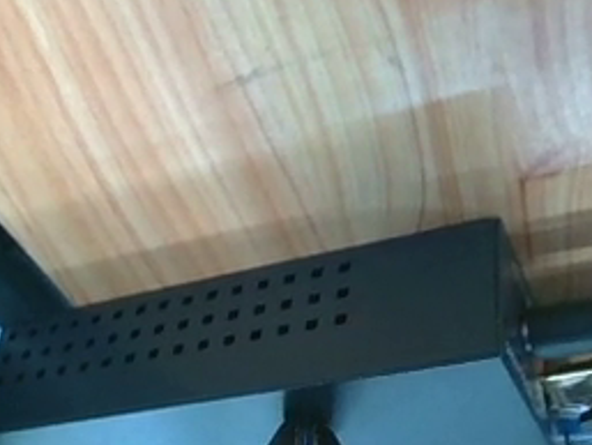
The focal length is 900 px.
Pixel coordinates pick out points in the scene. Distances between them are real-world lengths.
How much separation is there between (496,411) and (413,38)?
57mm

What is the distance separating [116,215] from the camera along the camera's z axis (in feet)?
0.482

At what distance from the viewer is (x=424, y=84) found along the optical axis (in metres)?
0.120

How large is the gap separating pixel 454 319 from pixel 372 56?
0.128 feet

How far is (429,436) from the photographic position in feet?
0.462

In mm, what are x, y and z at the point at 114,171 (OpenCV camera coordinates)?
(-28, -7, 139)

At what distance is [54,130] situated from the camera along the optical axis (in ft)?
0.436

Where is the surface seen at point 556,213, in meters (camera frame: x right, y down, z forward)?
(0.039, -0.001, 0.136)

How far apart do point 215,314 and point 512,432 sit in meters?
0.052

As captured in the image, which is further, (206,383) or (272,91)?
(206,383)

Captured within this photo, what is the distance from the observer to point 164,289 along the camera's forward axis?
16.0 cm

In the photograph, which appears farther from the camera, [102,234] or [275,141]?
[102,234]

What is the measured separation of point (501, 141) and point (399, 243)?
2.5cm

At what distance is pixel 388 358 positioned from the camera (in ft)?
0.427

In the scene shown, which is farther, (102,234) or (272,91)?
(102,234)

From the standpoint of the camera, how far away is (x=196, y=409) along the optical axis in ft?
0.473

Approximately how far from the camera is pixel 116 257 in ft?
0.510

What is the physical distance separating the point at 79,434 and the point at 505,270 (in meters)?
0.079

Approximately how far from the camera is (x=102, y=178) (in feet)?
0.459

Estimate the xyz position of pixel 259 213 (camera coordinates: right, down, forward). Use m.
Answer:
(-0.006, -0.001, 0.143)
